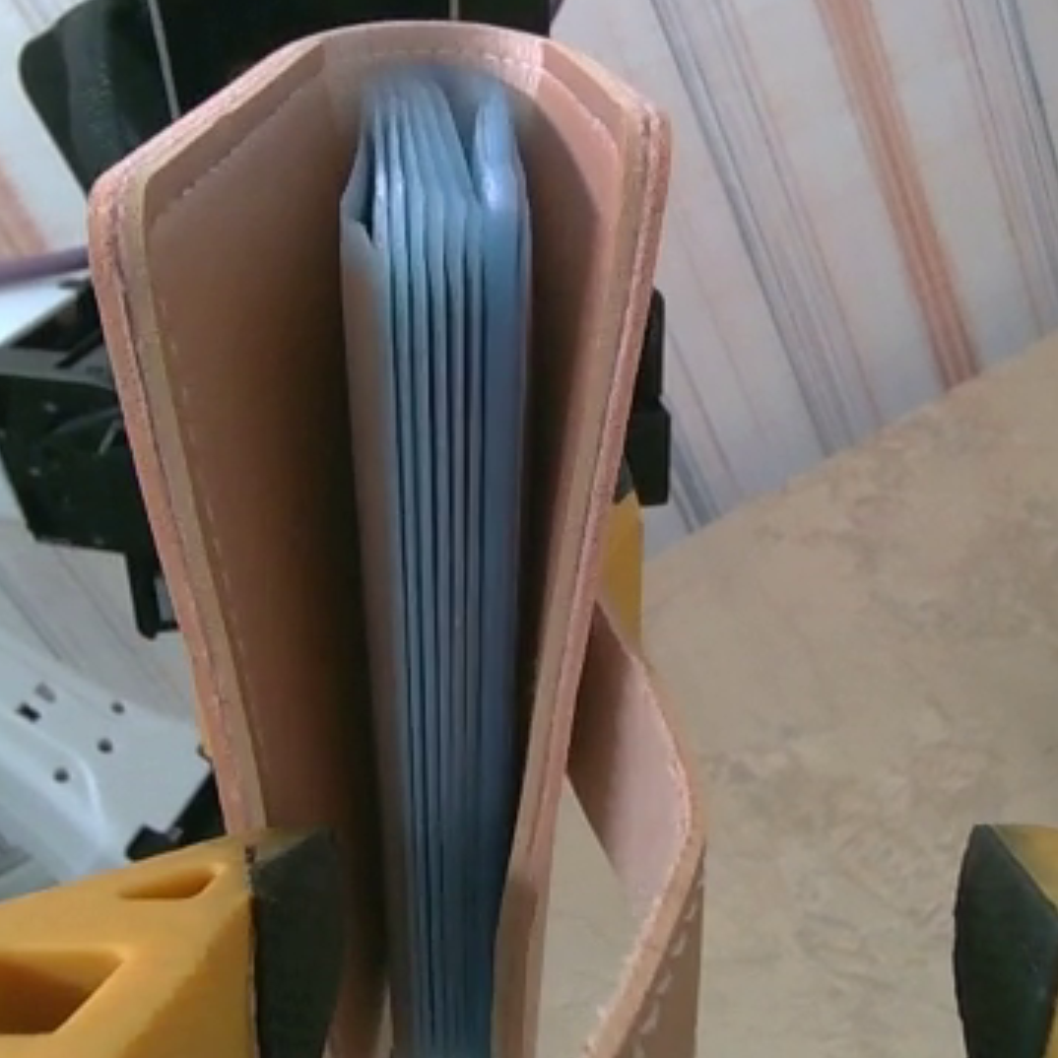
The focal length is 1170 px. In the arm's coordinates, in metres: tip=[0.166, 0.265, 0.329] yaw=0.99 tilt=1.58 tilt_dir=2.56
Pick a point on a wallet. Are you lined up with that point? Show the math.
Wallet: at (214, 223)
Where the gripper would land if lowered vertically: (645, 879)
Offset right in the image ≈ -0.009 m
Offset up in the image ≈ 0.008 m
Image right, in the arm's axes = (cos(yaw), sin(yaw)) = (cos(0.99), sin(0.99)) = (0.549, 0.836)
Image up, in the arm's axes = (-sin(yaw), cos(yaw)) = (-0.836, 0.549)
Move = offset right * image right + offset up * image up = -0.009 * (0.549, 0.836) + 0.008 * (-0.836, 0.549) = (-0.012, -0.003) m
Goal = tip + move = (0.166, 0.265) + (-0.012, -0.003) = (0.154, 0.262) m
Length of the move = sqrt((-0.012)^2 + (-0.003)^2) = 0.012 m
Lined up (within 0.02 m)? 0.012 < 0.02, so yes
